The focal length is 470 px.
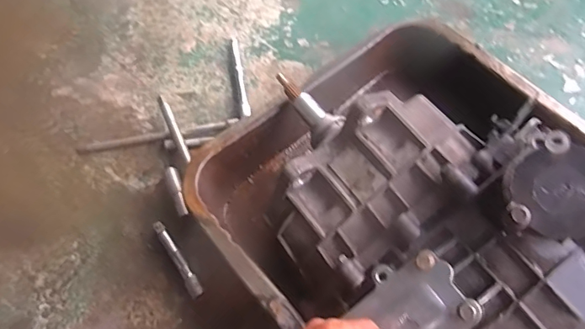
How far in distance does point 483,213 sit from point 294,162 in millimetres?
191

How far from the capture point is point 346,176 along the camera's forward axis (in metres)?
0.493

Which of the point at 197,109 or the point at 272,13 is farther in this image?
the point at 272,13

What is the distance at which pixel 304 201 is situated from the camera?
501 millimetres

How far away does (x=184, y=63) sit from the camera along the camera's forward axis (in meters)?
0.805

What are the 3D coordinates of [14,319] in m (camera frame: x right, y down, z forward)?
(-0.358, 0.200, 0.619)

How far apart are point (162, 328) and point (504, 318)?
1.326ft

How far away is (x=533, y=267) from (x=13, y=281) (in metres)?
0.634

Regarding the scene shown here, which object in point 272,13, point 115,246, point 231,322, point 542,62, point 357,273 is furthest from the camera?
point 272,13

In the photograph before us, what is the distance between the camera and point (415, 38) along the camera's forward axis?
65.9 cm

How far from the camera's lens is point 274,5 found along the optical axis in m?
0.853

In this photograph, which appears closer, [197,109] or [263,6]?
[197,109]

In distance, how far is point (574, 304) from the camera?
397 mm

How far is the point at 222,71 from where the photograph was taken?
0.786 meters

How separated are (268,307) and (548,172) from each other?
0.301 meters

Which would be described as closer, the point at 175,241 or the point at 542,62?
the point at 175,241

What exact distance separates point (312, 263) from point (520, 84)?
0.358m

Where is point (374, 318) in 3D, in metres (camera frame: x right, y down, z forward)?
(0.075, 0.141, 0.430)

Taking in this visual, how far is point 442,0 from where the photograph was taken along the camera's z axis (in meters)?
0.832

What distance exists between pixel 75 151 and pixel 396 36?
51.9 centimetres

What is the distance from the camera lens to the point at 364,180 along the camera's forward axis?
484mm

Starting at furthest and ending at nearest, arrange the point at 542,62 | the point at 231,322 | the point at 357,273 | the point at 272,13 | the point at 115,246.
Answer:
the point at 272,13
the point at 542,62
the point at 115,246
the point at 231,322
the point at 357,273

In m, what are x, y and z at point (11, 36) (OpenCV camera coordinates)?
(-0.517, -0.235, 0.880)
